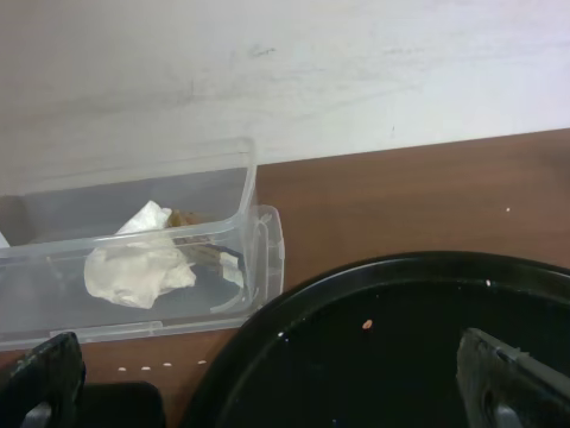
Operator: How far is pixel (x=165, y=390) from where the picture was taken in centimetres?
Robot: 28.4 cm
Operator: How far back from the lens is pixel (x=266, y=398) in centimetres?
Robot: 26.5 cm
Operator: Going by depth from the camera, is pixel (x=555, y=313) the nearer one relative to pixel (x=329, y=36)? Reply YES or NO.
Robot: YES
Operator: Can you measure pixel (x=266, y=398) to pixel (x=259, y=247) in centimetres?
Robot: 17.4 cm
